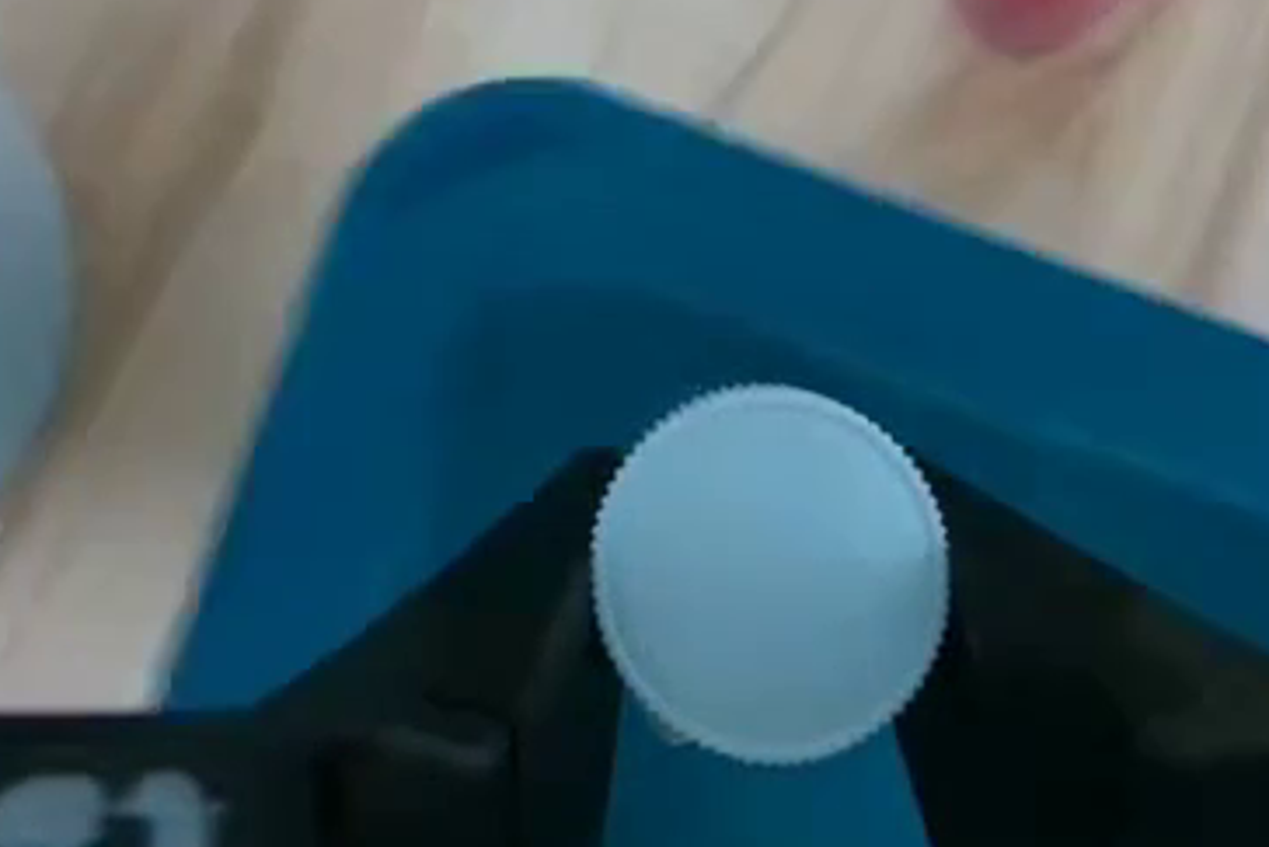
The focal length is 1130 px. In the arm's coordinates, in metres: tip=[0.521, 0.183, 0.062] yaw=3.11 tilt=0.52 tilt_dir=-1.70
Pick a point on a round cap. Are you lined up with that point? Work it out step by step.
Round cap: pixel (768, 486)
Going straight down, the gripper lands at: (758, 500)
Offset right in the picture ~ -0.003 m
Offset up in the picture ~ 0.001 m
Picture right, in the arm's axes = (cos(yaw), sin(yaw)) = (cos(3.11), sin(3.11)) = (-1.000, 0.032)
Picture up, in the arm's axes = (-sin(yaw), cos(yaw)) = (-0.032, -1.000)
Move = offset right * picture right + offset up * picture up = -0.003 * (-1.000, 0.032) + 0.001 * (-0.032, -1.000) = (0.003, -0.001) m
New position = tip + move = (0.521, 0.183) + (0.003, -0.001) = (0.524, 0.182) m
Length of the move = sqrt(0.003**2 + (-0.001)**2) = 0.003 m
Lined up (within 0.02 m)? 0.003 < 0.02, so yes
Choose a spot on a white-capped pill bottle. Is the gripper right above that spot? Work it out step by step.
White-capped pill bottle: pixel (768, 576)
Going straight down, the gripper lands at: (758, 500)
Offset right in the picture ~ -0.003 m
Offset up in the picture ~ -0.005 m
Picture right, in the arm's axes = (cos(yaw), sin(yaw)) = (cos(3.11), sin(3.11)) = (-1.000, 0.032)
Picture up, in the arm's axes = (-sin(yaw), cos(yaw)) = (-0.032, -1.000)
Move = offset right * picture right + offset up * picture up = -0.003 * (-1.000, 0.032) + (-0.005) * (-0.032, -1.000) = (0.003, 0.005) m
New position = tip + move = (0.521, 0.183) + (0.003, 0.005) = (0.524, 0.188) m
Length of the move = sqrt(0.003**2 + 0.005**2) = 0.006 m
Lined up (within 0.02 m)? 0.006 < 0.02, so yes
